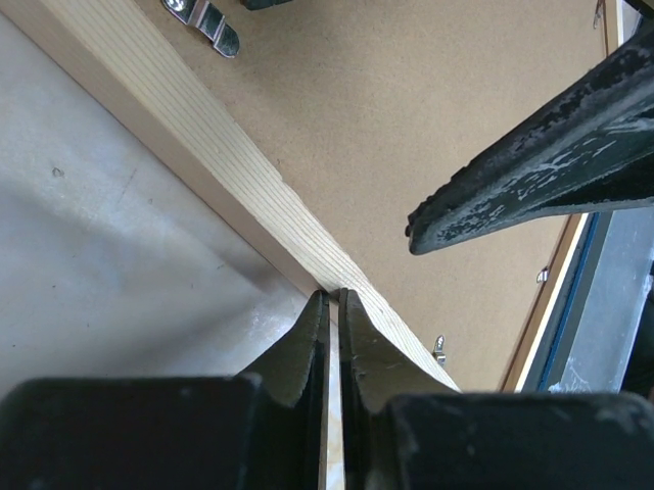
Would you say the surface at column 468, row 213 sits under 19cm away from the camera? Yes
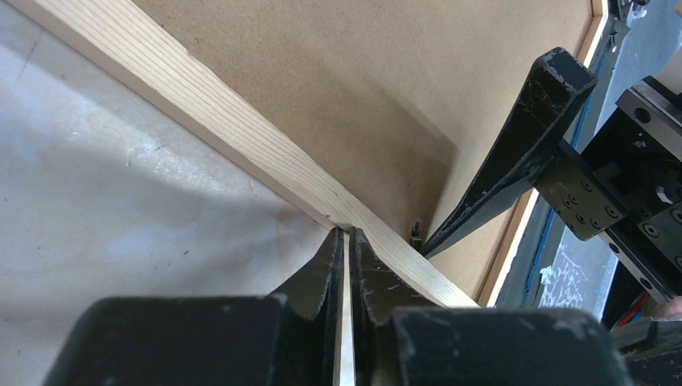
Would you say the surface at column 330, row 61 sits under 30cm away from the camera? Yes
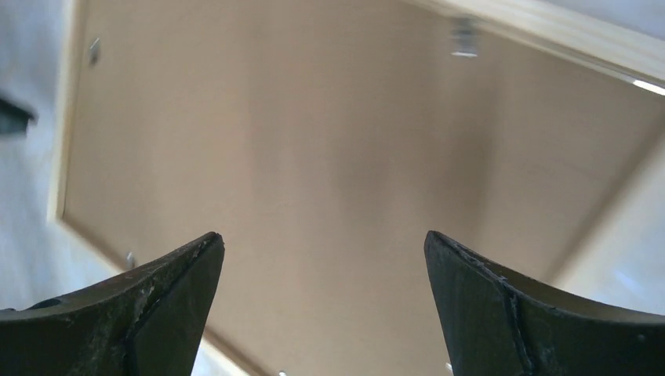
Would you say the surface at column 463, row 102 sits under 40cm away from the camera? Yes
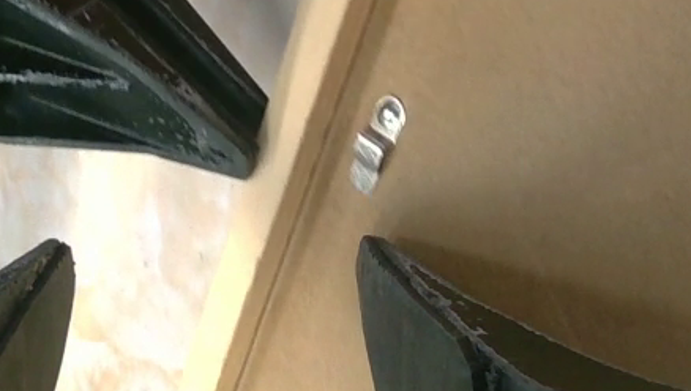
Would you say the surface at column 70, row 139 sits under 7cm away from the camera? No
